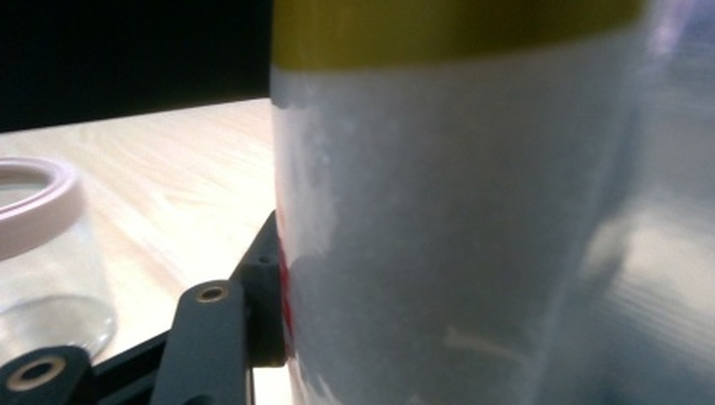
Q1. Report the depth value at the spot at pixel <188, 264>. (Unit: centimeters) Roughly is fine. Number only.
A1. 26

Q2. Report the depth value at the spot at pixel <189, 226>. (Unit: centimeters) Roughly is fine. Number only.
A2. 31

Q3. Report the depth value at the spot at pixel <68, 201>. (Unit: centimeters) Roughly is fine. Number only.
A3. 16

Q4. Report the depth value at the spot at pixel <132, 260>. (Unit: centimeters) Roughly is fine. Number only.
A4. 26

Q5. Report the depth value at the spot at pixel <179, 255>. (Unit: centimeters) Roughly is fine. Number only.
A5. 27

